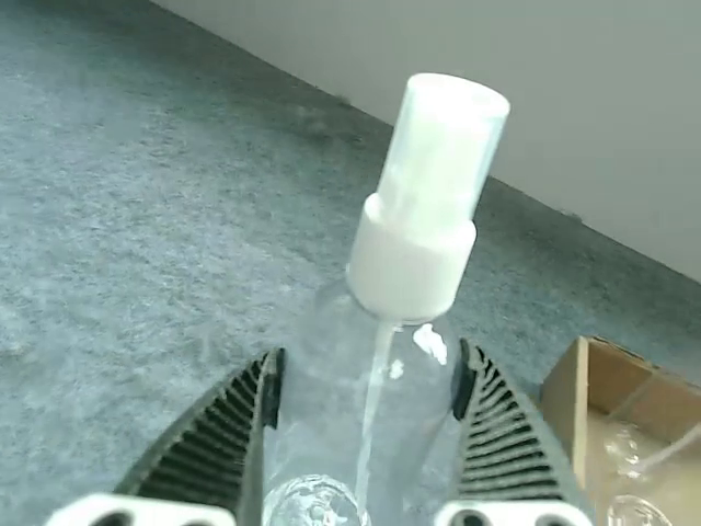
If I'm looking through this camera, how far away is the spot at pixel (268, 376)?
About 11.2 centimeters.
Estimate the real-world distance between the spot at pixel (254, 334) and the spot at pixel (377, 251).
About 17.6 centimeters.
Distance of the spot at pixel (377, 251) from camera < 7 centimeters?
No.
